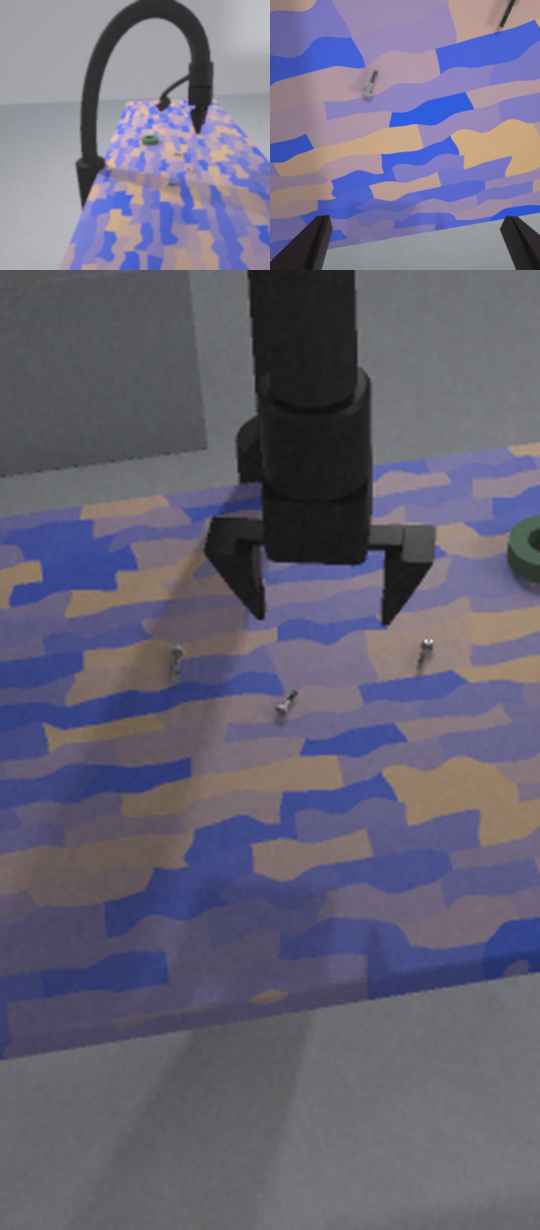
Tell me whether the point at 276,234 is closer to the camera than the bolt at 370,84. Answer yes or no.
No.
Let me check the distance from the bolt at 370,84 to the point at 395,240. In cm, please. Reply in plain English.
Estimated: 180.9 centimeters.
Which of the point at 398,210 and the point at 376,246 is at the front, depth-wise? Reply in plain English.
The point at 398,210 sits closer.
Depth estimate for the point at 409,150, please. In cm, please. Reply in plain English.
Roughly 22.7 centimeters from the viewpoint.
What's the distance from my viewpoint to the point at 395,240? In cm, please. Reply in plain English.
176.0 centimeters.
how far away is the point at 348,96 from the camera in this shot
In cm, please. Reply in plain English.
Around 19.0 centimeters.
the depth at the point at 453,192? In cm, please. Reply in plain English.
I'd say 26.6 centimeters.
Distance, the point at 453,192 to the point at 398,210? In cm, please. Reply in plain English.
Around 7.4 centimeters.
